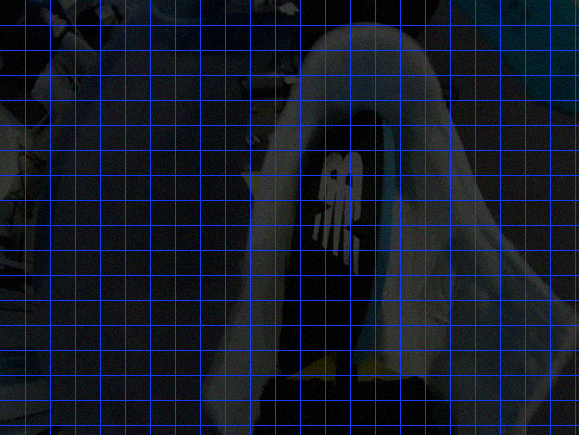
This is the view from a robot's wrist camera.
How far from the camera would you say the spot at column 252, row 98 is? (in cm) Maybe 14.1 centimeters.
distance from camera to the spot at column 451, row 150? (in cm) That's 8.6 centimeters.
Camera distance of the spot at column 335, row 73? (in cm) It's 7.8 centimeters away.
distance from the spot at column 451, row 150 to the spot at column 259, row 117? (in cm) My estimate is 9.9 centimeters.
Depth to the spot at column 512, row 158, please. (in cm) That's 16.9 centimeters.
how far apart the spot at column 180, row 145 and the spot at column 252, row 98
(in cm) It's about 9.7 centimeters.
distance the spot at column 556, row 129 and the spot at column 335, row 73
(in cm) It's about 31.5 centimeters.
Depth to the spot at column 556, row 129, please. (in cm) That's 17.6 centimeters.
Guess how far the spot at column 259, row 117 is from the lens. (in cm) Around 13.7 centimeters.
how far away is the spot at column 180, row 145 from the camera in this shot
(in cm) Looks like 20.6 centimeters.
